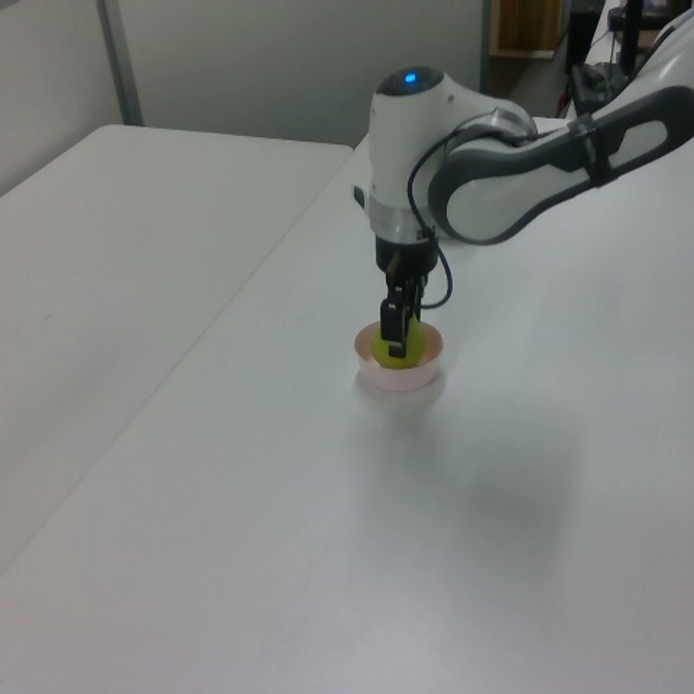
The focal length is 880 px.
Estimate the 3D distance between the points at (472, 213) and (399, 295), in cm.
21.4
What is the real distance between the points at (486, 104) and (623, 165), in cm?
16.5
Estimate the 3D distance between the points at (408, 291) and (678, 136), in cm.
35.7
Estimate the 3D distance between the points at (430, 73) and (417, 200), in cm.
13.1
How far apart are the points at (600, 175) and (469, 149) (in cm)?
12.5
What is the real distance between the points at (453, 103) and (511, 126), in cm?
6.3
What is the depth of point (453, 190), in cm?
83.4
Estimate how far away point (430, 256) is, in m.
1.009
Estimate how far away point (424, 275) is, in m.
1.021
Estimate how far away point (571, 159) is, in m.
0.802
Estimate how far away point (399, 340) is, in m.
1.042
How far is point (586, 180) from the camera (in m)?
0.813
